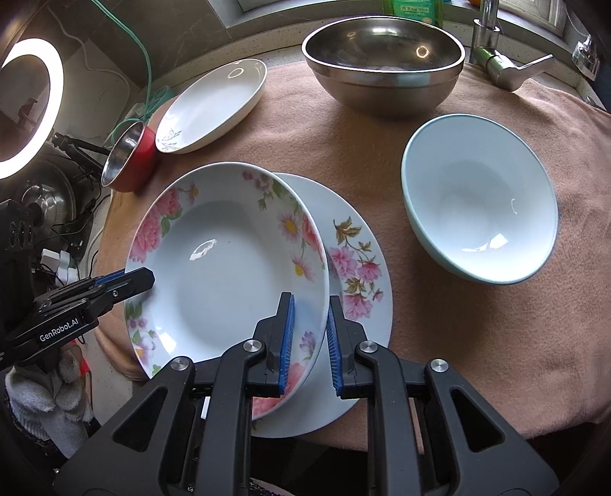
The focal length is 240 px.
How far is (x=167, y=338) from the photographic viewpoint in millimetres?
155

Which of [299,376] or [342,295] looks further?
[342,295]

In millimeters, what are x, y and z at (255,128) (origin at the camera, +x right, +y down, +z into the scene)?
(-57, -126, 237)

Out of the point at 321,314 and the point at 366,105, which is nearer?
the point at 321,314

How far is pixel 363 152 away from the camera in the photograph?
0.187 metres

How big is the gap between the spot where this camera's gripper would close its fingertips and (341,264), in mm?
35

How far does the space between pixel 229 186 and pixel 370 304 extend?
0.403 feet

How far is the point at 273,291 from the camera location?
5.76 inches

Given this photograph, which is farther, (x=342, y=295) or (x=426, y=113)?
(x=426, y=113)

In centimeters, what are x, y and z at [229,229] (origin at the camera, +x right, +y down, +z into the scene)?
(-5.8, -0.8, 17.0)

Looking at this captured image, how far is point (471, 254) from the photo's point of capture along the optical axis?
129mm

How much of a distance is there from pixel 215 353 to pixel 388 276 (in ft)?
0.428

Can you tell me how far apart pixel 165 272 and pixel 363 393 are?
180mm

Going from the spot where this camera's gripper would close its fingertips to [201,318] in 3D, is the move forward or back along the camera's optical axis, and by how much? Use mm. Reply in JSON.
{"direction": "forward", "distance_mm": 32}

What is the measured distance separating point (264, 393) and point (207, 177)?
0.149 meters

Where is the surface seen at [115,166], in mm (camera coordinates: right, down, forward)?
(-300, -117, 265)

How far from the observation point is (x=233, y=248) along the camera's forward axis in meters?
0.167

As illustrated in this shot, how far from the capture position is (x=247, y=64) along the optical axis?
0.258 meters

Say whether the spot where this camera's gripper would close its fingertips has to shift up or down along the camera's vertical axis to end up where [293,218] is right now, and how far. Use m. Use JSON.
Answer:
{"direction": "up", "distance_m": 0.049}

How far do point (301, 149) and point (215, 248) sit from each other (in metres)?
0.117

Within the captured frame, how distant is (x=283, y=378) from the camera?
0.068 metres

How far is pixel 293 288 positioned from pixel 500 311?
0.497 feet

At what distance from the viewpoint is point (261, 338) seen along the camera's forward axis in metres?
0.087

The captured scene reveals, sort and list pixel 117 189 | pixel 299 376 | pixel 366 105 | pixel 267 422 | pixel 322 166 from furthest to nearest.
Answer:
pixel 117 189 → pixel 322 166 → pixel 366 105 → pixel 267 422 → pixel 299 376

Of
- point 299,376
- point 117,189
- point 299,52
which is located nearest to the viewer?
point 299,376

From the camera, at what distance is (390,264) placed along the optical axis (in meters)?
0.158

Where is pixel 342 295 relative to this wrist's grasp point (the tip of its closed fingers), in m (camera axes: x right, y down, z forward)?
(0.021, -0.002, 0.013)
